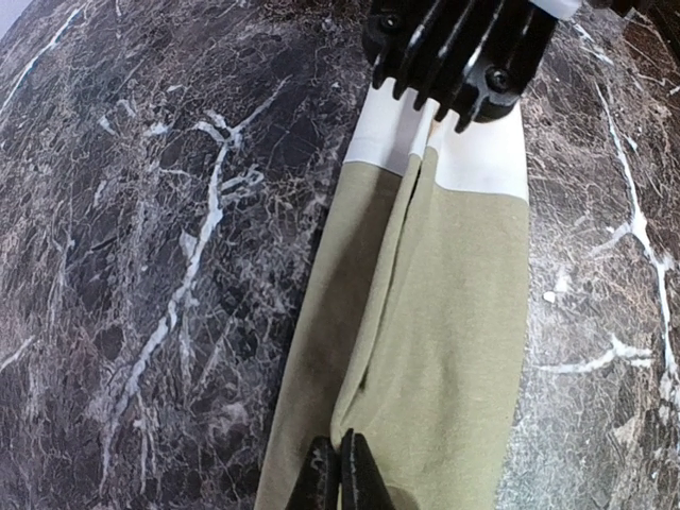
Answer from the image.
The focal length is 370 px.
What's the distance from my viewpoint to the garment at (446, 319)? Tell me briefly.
The garment at (446, 319) sits 5in from the camera.

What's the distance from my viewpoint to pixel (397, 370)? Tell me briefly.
Pixel (397, 370) sits 5in from the camera.

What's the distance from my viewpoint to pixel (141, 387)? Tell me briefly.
Pixel (141, 387) sits 5in from the camera.

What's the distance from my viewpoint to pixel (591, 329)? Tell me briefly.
Pixel (591, 329) sits 5in from the camera.

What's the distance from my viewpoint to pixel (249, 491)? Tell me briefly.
Pixel (249, 491) sits 5in from the camera.

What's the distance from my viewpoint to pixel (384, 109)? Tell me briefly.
Pixel (384, 109) sits 6in from the camera.

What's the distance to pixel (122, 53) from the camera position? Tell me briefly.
From where the picture was taken, pixel (122, 53) is about 8in away.

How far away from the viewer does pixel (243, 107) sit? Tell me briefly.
Pixel (243, 107) has a depth from the camera of 7in.

